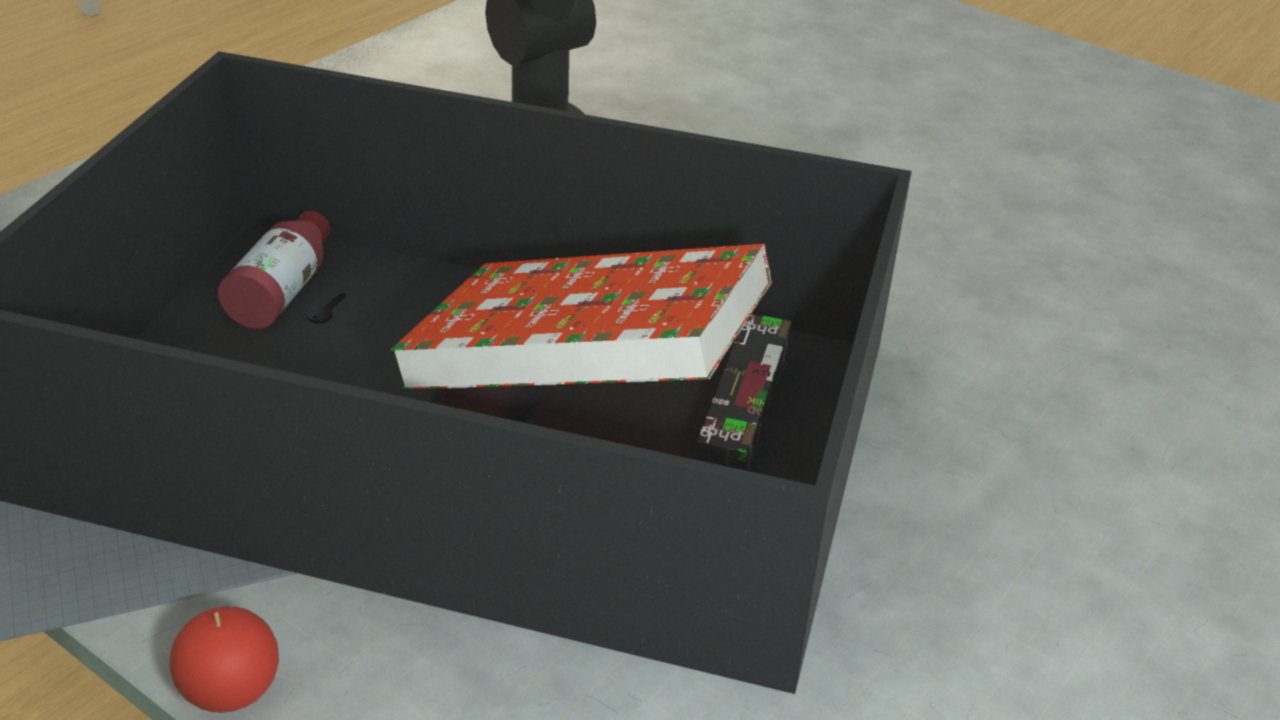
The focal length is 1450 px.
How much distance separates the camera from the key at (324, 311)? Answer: 1232 mm.
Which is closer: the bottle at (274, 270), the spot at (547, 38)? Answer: The bottle at (274, 270) is closer.
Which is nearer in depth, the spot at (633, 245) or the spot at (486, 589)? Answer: The spot at (486, 589) is closer.
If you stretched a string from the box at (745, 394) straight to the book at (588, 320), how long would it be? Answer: It's about 166 mm.
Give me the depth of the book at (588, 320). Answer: The depth is 994 mm.
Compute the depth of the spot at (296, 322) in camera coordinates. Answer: Close to 1223 mm.
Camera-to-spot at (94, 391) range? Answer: Estimated at 944 mm.
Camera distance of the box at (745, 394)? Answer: It's about 1101 mm away.
